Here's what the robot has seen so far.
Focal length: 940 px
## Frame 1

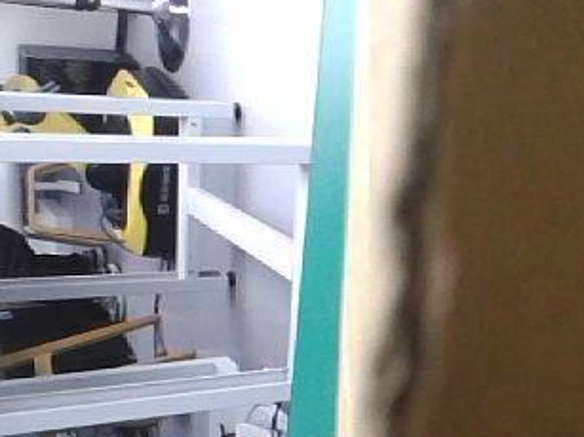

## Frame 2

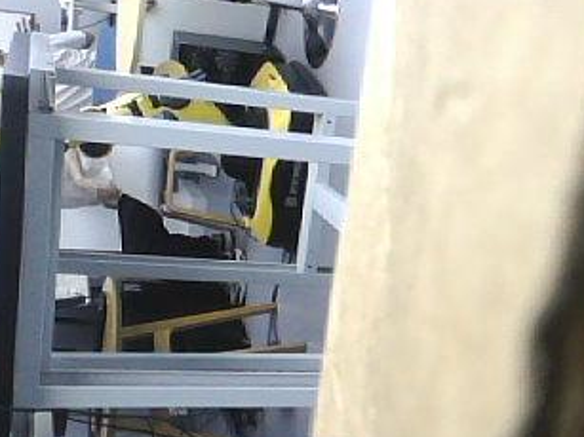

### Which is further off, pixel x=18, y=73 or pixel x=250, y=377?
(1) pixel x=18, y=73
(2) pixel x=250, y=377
(2) pixel x=250, y=377

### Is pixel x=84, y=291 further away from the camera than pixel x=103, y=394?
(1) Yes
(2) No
(1) Yes

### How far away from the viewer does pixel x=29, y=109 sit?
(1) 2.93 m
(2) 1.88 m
(2) 1.88 m

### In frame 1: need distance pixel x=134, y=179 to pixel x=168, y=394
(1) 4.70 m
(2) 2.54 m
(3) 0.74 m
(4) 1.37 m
(4) 1.37 m

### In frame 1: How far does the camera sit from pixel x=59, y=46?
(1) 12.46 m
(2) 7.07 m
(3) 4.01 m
(3) 4.01 m

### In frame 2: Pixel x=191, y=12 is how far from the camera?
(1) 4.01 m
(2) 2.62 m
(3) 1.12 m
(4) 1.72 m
(1) 4.01 m

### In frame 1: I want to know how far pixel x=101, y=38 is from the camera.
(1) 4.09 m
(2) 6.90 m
(1) 4.09 m

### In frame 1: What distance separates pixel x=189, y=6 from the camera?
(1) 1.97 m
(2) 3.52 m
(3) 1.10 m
(2) 3.52 m

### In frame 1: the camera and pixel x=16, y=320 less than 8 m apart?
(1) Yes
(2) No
(1) Yes

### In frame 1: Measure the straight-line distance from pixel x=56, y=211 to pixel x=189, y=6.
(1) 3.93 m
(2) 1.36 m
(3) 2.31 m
(2) 1.36 m

